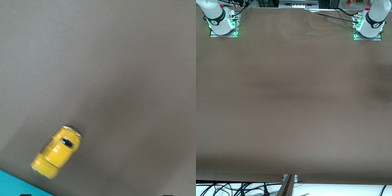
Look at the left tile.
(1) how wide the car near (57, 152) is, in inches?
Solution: 1.9 inches
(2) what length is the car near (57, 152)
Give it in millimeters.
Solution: 98 millimeters
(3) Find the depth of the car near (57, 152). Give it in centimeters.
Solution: 37.8 centimeters
